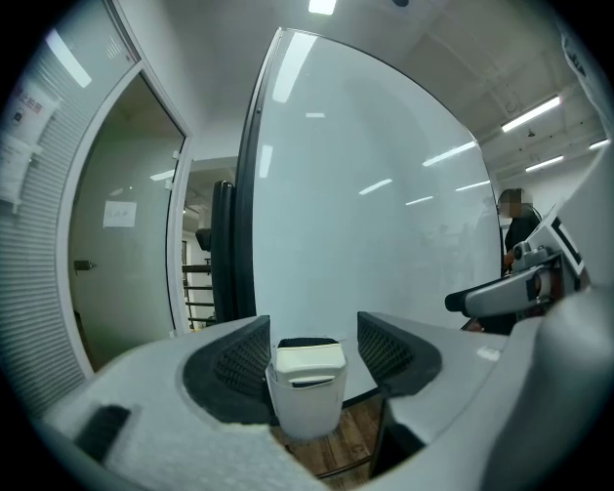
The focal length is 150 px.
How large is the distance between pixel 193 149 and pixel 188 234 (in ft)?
7.540

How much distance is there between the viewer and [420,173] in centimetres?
22.9

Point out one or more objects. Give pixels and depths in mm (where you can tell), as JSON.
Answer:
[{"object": "whiteboard box", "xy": [305, 413]}, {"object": "boxed eraser", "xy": [307, 360], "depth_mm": 97}]

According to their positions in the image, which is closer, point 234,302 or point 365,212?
point 234,302

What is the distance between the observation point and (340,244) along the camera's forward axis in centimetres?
17.6

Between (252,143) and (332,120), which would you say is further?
(332,120)

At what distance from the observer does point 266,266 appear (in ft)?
0.499

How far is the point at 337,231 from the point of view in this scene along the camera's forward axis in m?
0.176

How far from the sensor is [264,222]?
0.154 metres

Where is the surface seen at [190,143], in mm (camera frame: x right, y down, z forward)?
(-1269, -1117, 1167)

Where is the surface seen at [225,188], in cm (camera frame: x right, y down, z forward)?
(-8.4, -5.8, 13.4)

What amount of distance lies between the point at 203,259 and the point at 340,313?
352.9 cm

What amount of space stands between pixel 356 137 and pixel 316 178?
11.1 cm

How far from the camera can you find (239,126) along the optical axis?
4.506ft

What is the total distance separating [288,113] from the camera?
0.545 ft

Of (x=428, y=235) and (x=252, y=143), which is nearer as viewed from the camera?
(x=252, y=143)

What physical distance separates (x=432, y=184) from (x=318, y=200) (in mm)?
270

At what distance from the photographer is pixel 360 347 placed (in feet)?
0.267
